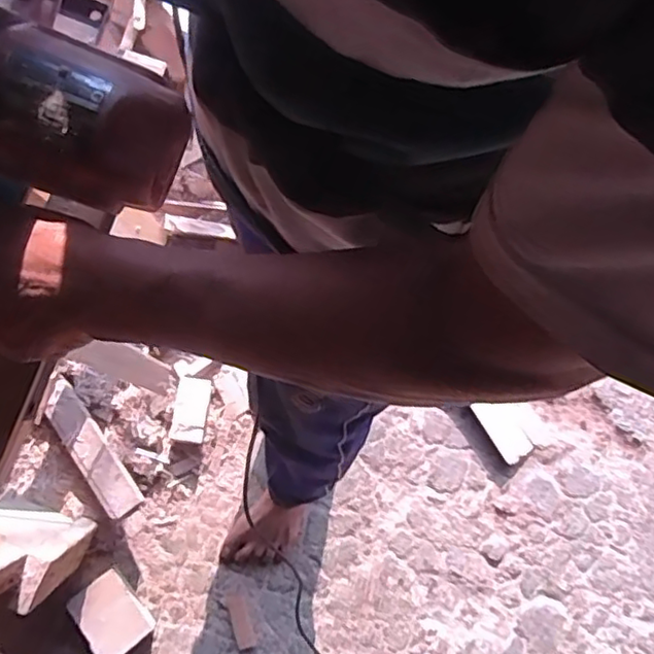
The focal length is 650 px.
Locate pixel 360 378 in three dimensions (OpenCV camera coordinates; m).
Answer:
(0.015, 0.023, 0.304)

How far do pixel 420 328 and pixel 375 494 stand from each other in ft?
3.24

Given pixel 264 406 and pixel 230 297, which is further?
pixel 264 406

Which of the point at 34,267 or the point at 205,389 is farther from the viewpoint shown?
the point at 205,389

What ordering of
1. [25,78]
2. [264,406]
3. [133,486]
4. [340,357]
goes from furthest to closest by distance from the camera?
[133,486] > [264,406] > [25,78] > [340,357]

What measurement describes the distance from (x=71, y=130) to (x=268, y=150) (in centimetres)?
11.3

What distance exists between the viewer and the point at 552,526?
48.79 inches

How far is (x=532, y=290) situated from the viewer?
0.22 metres

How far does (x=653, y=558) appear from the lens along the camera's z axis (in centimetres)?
124.1

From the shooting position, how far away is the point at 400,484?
4.047 feet

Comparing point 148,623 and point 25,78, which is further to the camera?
point 148,623

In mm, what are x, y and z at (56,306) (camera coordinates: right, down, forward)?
(-159, -12, 370)

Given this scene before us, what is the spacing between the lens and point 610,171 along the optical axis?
0.587 feet

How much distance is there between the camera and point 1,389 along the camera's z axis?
1.425 ft

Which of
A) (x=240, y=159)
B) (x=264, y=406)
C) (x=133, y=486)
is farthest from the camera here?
(x=133, y=486)

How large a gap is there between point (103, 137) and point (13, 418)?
20.6cm

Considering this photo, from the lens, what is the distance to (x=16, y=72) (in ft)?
1.15

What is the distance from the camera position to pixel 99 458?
108.2 cm

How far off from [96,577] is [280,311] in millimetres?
953

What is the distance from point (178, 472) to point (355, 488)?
324mm

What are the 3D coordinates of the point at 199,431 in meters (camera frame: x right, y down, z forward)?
(-0.226, 0.180, 1.137)

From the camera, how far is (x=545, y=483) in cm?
125.5

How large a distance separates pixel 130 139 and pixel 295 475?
68.8 cm
